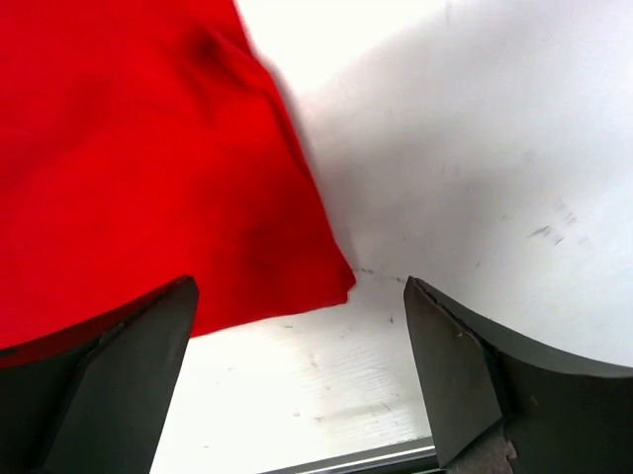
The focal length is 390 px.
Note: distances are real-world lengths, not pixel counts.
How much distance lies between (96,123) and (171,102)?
0.04 m

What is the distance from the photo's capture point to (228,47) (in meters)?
0.14

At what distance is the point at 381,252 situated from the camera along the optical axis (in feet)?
0.61

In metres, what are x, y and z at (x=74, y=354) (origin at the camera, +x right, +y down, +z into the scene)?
(-0.047, 0.022, 0.075)

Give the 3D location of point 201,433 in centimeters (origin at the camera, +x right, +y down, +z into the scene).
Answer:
(-8.0, 13.2, 26.6)

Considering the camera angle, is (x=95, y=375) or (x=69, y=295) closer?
(x=95, y=375)

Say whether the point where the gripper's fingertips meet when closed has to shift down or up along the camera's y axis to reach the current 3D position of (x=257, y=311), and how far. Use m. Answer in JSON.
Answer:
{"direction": "down", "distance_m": 0.020}

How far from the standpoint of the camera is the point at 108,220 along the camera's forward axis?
0.18 m

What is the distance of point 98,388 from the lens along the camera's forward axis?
82 mm

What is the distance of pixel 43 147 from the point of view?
164mm

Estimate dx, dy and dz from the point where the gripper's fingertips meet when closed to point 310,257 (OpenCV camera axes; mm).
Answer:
(3, -10, 34)

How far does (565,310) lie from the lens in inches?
7.73

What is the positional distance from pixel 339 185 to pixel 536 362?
113 millimetres

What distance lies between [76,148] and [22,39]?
1.65 inches

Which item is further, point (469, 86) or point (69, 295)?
point (69, 295)

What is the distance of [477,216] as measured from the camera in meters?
0.17

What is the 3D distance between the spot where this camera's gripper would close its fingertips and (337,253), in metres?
0.04

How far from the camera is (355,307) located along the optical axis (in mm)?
203

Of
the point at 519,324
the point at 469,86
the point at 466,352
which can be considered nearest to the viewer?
the point at 466,352

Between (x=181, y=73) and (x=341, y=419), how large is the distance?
0.718 feet

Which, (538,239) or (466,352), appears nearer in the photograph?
(466,352)

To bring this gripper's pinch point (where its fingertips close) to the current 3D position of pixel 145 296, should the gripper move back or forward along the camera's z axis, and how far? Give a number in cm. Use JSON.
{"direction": "back", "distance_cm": 3.3}

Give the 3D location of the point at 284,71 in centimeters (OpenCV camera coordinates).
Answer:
(-1.2, -6.5, 14.6)

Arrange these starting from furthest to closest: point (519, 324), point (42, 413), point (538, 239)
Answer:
point (519, 324) → point (538, 239) → point (42, 413)

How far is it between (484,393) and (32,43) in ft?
0.62

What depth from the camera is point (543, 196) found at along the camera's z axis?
0.544 ft

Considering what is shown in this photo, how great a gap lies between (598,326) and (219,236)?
0.20 meters
